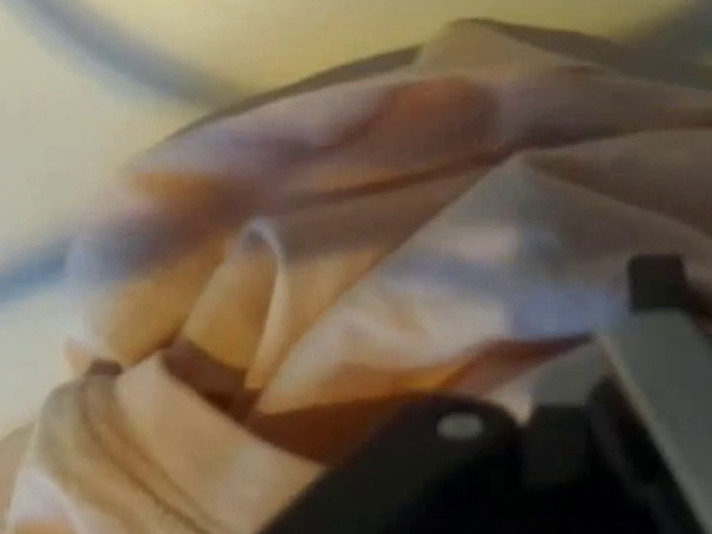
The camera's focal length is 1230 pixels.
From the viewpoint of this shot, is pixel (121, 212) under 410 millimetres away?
yes
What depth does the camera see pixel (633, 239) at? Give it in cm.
about 18.1 centimetres
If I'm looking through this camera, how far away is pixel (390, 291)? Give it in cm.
about 19.2 centimetres
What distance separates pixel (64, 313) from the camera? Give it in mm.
about 253 millimetres
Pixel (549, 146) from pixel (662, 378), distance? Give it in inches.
about 3.3 inches
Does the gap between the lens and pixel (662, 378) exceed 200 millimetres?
no
